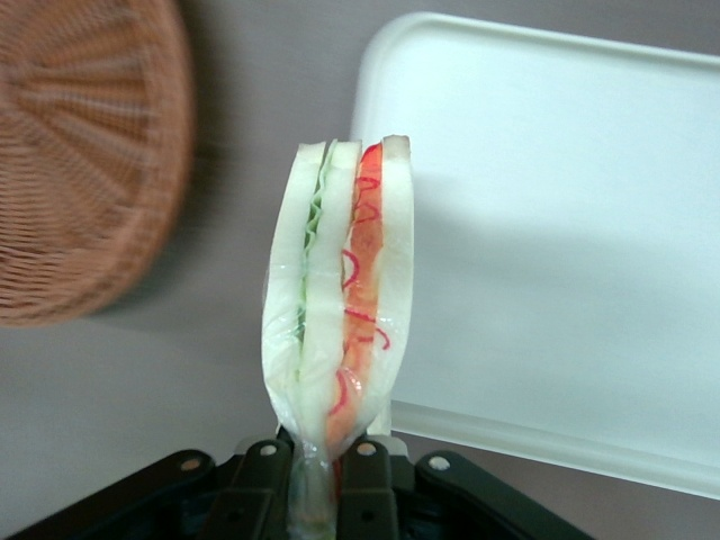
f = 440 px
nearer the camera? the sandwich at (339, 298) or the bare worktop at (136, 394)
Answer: the sandwich
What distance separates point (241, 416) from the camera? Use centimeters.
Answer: ~34.6 cm
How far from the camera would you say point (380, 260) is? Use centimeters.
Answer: ~14.3 cm
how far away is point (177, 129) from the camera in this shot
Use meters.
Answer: ~0.220 m
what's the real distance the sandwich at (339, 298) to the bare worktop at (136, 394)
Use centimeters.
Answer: ~29.1 cm
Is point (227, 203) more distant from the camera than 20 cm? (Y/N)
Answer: Y
